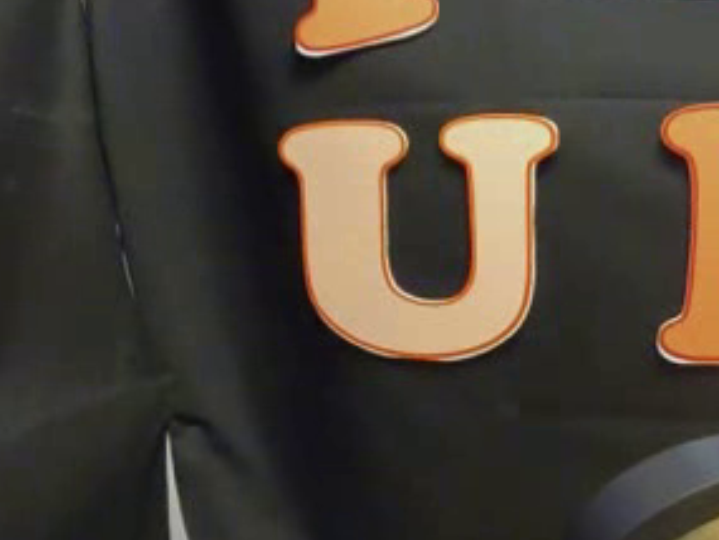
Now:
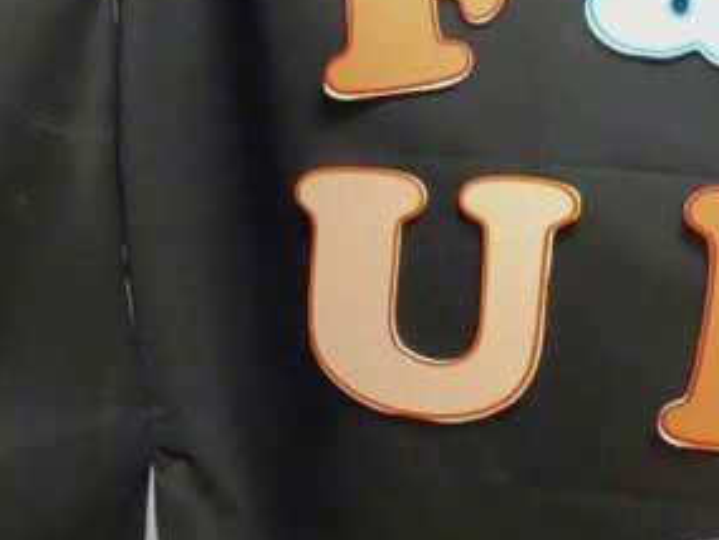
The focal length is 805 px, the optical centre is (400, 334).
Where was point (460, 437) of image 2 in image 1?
[465, 374]
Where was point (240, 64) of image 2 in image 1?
[211, 33]
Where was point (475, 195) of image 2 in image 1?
[454, 136]
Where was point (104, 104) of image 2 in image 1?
[81, 85]
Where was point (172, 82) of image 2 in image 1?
[145, 56]
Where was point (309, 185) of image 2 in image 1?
[291, 142]
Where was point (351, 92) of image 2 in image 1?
[323, 48]
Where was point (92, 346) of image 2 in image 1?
[96, 321]
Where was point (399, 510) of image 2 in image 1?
[415, 454]
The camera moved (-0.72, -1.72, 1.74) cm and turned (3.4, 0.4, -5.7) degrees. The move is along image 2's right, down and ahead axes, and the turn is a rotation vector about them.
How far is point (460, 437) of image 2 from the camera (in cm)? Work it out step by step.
Match in image 1: (465, 374)
Lens distortion: too large to triangulate
Depth by eye ≈ 92.9 cm
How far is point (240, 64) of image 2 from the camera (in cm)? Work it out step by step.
Match in image 1: (211, 33)
Lens distortion: too large to triangulate
Depth by eye ≈ 99.3 cm
